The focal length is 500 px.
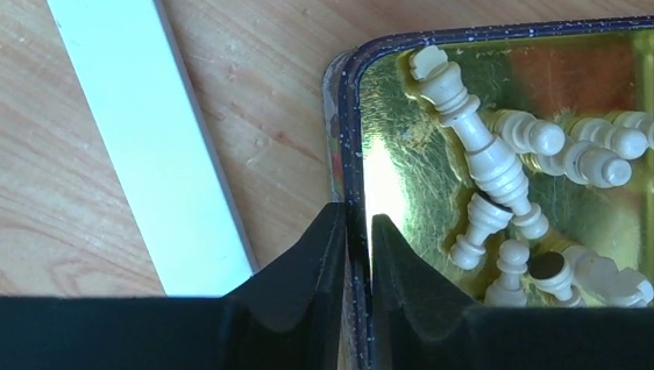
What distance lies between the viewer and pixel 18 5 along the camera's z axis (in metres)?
0.166

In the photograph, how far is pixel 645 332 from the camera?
0.032 metres

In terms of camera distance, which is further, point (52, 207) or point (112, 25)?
point (52, 207)

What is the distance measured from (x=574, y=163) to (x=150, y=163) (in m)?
0.138

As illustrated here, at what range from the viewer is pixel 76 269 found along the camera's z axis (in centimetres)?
18.5

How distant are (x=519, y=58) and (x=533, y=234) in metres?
0.065

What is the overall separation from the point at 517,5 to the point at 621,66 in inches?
1.87

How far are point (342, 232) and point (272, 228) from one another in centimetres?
6.3

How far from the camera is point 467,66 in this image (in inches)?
7.09

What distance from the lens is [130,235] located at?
185mm

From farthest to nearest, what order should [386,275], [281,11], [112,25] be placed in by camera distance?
[281,11] > [112,25] > [386,275]

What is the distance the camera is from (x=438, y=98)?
0.548ft

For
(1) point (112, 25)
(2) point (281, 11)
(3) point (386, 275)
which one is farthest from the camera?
(2) point (281, 11)

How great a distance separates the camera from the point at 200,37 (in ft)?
0.573

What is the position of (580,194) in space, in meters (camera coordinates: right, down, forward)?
(0.100, 0.004, 0.193)

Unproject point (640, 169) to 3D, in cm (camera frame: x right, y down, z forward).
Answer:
(12.7, -0.6, 19.4)

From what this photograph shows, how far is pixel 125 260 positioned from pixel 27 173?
4.4 centimetres

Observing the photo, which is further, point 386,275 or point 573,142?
point 573,142

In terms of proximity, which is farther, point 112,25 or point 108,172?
point 108,172

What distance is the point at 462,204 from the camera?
7.44 inches

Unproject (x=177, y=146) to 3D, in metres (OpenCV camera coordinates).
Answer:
(-0.047, -0.012, 0.161)

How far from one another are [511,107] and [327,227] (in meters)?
0.100

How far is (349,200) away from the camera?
0.135 metres
